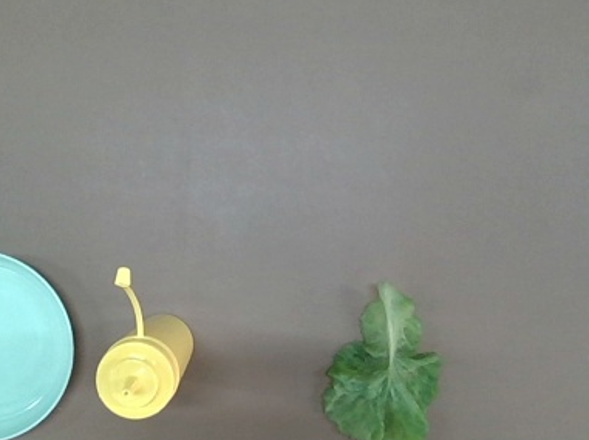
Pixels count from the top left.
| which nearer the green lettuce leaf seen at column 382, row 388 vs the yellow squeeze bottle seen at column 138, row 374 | yellow squeeze bottle |
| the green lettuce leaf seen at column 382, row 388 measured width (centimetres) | 10.7 |
